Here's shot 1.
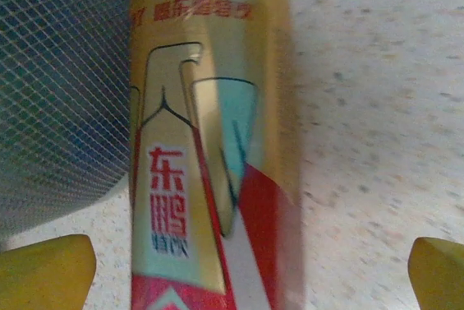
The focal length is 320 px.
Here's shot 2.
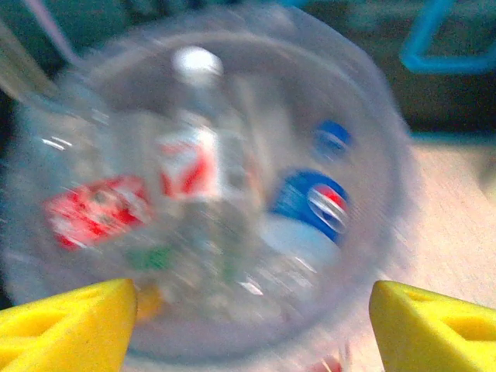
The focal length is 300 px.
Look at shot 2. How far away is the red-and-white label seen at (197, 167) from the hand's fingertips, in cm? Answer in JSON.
{"answer_cm": 13.9}

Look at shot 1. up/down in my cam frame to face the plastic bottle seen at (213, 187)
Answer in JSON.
{"answer": "up"}

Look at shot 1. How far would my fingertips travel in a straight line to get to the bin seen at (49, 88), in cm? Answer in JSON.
{"answer_cm": 8.8}

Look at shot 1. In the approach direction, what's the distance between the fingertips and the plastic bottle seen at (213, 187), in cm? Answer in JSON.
{"answer_cm": 1.5}

